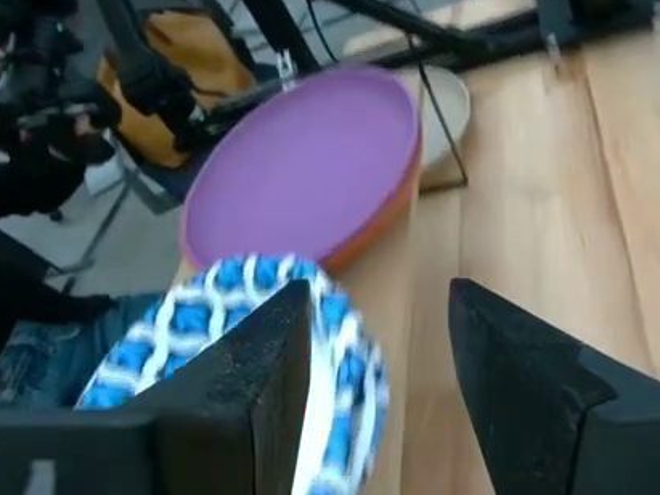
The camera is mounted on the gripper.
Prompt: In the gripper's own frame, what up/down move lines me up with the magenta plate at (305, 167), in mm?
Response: 52 millimetres down.

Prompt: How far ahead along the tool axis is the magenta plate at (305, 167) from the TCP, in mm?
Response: Approx. 277 millimetres.

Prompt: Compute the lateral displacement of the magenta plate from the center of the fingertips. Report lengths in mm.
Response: 35 millimetres to the left.

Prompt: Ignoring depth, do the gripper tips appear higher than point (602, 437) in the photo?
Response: Yes.

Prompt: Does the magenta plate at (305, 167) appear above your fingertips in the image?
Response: Yes.

